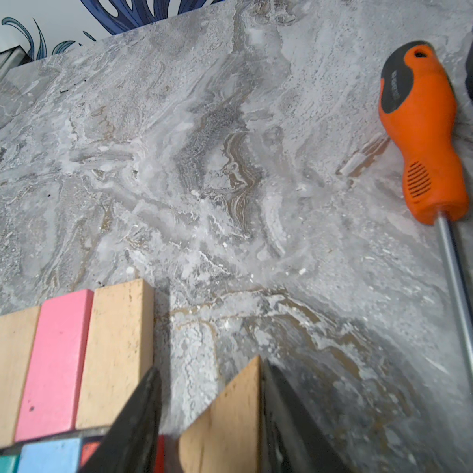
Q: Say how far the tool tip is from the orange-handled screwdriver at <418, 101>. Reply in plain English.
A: Straight-line range from the fingertips to the orange-handled screwdriver at <418, 101>: 15.9 centimeters.
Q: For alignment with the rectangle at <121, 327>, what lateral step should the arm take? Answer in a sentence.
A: In the left-right direction, the rectangle at <121, 327> is displaced from the claw by 4.4 centimeters left.
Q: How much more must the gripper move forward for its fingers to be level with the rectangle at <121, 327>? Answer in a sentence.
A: The gripper's remaining advance to be level with the rectangle at <121, 327> is 3.0 centimeters.
